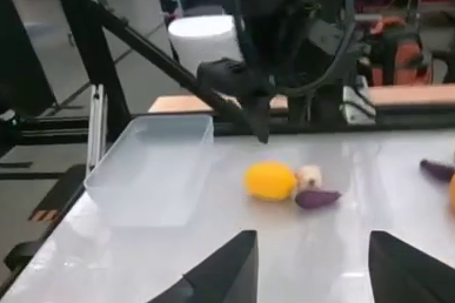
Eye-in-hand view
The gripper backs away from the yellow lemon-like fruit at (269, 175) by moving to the right.
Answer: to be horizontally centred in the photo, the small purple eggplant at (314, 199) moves left.
